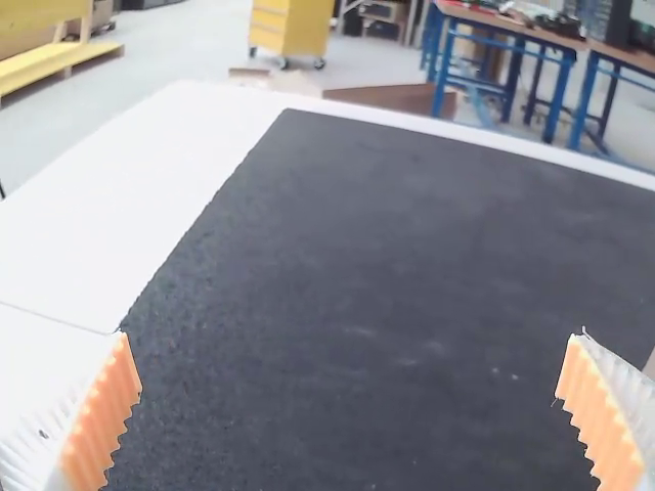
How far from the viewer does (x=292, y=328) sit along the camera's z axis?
16.73 inches

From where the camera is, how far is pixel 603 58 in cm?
293.5

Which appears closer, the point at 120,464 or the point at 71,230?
the point at 120,464

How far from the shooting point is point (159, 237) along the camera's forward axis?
20.05 inches

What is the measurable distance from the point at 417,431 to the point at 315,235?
25.8cm

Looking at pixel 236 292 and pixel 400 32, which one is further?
pixel 400 32

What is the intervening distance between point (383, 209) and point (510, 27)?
104.95 inches

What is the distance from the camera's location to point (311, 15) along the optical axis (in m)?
5.145

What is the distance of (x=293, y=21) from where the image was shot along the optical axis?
506.7 centimetres

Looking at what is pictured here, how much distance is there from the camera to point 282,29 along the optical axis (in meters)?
5.058

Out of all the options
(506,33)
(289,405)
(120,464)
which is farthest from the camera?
(506,33)

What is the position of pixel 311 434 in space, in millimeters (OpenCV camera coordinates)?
(-26, 111, 336)

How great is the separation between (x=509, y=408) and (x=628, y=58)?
3151 mm

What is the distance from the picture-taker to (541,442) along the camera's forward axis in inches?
13.92

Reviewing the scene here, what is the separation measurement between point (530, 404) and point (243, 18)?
8.206 m

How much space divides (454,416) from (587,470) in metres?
0.106

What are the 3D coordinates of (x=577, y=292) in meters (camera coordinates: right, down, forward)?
(0.233, 0.038, 0.544)

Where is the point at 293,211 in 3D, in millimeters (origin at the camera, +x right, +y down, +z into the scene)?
(-63, -47, 597)

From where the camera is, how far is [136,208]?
0.552 meters

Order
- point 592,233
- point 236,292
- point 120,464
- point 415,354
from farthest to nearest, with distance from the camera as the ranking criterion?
point 592,233 → point 236,292 → point 415,354 → point 120,464

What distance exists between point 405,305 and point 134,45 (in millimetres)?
6053

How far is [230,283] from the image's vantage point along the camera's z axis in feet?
1.518

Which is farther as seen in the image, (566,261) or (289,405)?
(566,261)
